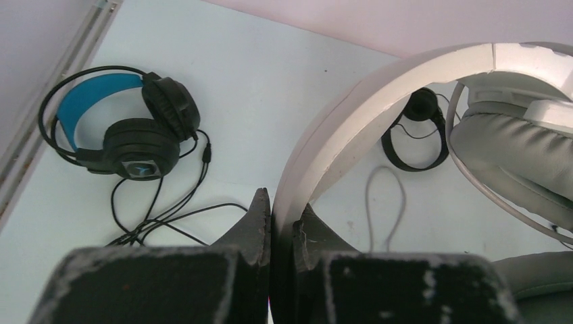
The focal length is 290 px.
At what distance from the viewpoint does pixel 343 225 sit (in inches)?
19.91

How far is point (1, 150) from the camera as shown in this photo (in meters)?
0.441

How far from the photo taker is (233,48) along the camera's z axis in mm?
599

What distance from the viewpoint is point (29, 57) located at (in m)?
0.465

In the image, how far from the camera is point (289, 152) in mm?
535

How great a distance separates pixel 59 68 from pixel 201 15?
0.285 metres

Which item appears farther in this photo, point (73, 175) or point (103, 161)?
point (73, 175)

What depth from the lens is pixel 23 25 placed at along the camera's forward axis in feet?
1.457

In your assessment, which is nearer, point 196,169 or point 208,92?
point 196,169

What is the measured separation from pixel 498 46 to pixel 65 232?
505mm

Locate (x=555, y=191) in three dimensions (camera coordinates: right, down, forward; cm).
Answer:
(10.9, 1.2, 11.7)

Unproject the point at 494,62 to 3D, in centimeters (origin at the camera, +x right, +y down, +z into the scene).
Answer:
(7.0, -3.4, 9.8)

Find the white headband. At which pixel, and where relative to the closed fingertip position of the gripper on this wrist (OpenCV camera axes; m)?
(378, 101), offset (0.032, -0.037, -0.055)

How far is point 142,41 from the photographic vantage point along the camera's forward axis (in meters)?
0.553

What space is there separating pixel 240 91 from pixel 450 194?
18.44 inches

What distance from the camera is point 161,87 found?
0.415 metres

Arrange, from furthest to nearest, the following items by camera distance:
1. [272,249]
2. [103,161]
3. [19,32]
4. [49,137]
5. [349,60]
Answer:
[349,60] > [19,32] > [49,137] > [103,161] > [272,249]

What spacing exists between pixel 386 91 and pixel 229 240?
0.222 ft
